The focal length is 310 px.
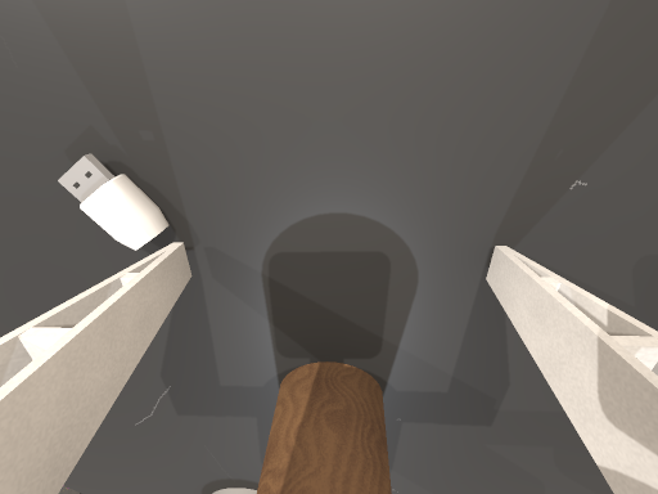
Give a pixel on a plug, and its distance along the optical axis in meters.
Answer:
(115,202), 0.093 meters

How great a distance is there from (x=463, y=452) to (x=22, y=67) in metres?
0.243

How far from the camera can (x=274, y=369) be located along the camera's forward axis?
14.6 centimetres

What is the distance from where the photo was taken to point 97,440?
191 mm

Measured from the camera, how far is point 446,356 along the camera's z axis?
0.439 feet

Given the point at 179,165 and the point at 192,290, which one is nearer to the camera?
the point at 179,165

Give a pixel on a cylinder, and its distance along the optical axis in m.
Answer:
[325, 462], 0.106 m

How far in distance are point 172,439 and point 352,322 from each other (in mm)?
141

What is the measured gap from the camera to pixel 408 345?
13.2 centimetres

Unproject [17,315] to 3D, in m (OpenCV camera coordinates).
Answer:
(-0.135, 0.029, 0.137)

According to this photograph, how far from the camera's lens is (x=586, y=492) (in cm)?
18.7

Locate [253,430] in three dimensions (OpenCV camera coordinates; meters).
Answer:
(-0.041, 0.100, 0.174)

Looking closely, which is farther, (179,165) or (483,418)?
(483,418)

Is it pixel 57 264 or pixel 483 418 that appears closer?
pixel 57 264

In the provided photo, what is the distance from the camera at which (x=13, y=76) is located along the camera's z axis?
3.36 inches

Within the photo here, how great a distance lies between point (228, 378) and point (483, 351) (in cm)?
11.7

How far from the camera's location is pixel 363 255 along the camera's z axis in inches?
4.30

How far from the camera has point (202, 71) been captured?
0.081 m

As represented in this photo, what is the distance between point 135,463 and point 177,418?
0.068 m
